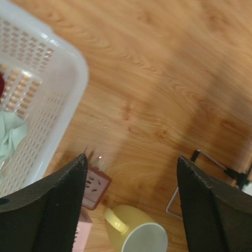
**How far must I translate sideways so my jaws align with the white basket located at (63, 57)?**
8.4 cm left

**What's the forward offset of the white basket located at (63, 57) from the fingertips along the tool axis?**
around 15.7 cm

